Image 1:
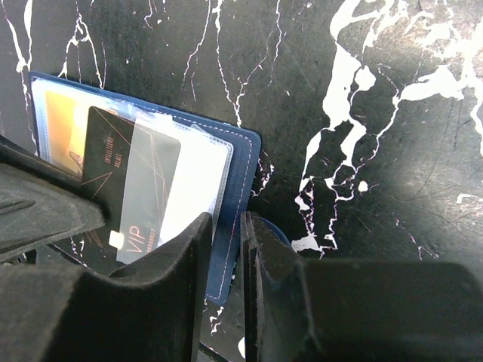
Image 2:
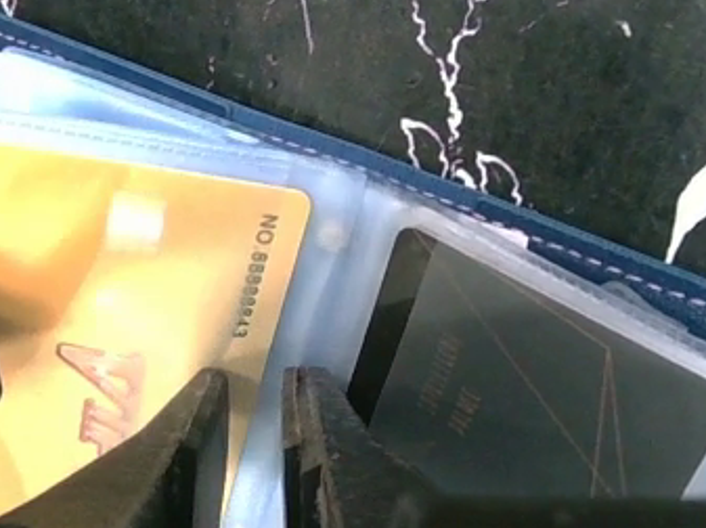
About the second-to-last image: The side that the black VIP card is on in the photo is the left.
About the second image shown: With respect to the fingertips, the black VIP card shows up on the right side of the frame.
